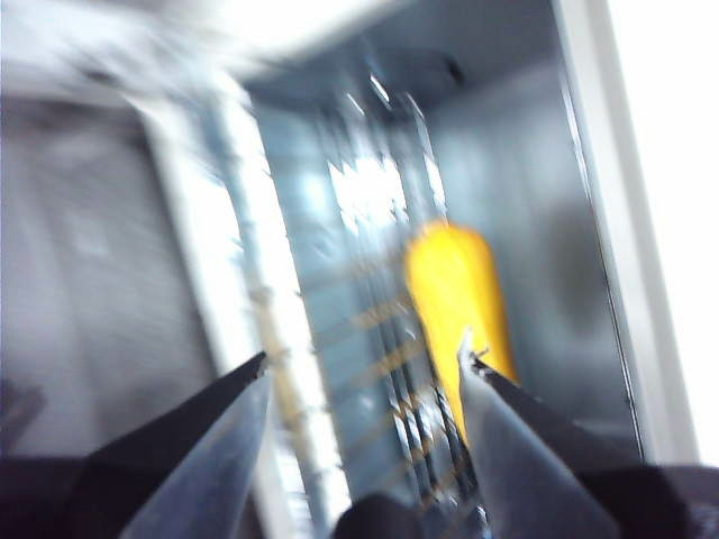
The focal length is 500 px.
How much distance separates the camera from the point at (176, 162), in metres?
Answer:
0.237 metres
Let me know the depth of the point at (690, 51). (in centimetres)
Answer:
14.2 centimetres
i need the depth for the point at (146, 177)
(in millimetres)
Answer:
234 millimetres
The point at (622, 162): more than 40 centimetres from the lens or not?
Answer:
no
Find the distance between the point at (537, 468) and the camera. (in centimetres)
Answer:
8.8 centimetres
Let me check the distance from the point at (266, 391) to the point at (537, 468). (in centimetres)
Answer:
6.2 centimetres
